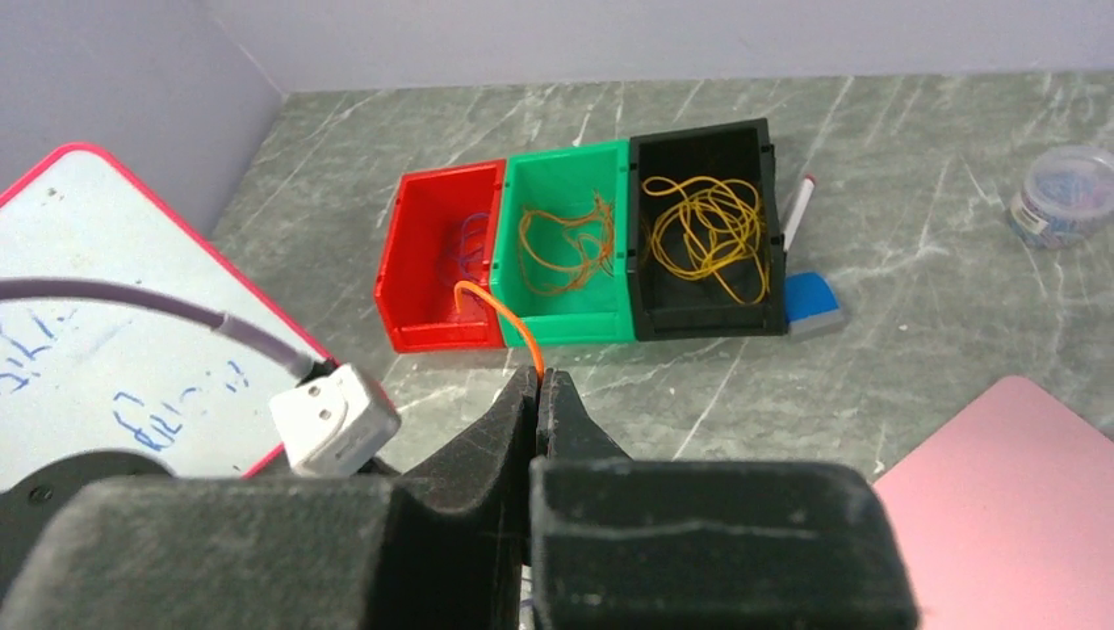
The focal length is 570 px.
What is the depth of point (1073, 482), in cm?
37.9
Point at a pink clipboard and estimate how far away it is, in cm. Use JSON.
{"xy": [996, 495], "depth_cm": 38.9}
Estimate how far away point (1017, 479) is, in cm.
39.0
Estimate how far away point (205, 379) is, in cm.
51.6
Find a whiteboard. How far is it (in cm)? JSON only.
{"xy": [121, 379], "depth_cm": 49.9}
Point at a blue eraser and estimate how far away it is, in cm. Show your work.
Pixel: (813, 311)
Opposite edges: (786, 309), (836, 299)
Span in the image = √((836 - 786)² + (309 - 299)²) = 51 px
Real span ≈ 4.1 cm
Distance from the camera = focal length × real span / span in the image = 570 × 4.1 / 51 = 45.8 cm
